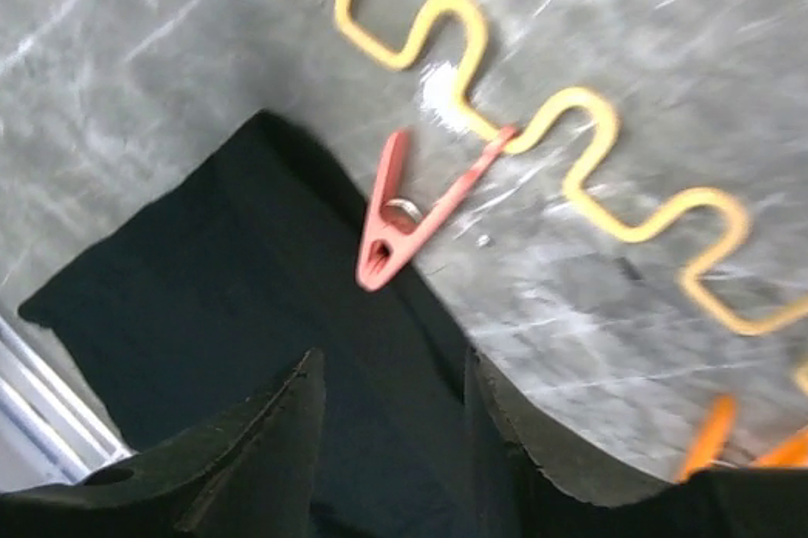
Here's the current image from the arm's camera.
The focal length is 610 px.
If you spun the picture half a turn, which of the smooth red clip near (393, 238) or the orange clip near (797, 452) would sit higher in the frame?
the orange clip
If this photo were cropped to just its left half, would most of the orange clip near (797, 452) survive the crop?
no
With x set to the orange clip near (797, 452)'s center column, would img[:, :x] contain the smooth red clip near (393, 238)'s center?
yes
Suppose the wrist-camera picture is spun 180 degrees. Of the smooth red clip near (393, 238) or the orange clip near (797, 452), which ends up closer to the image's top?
the orange clip
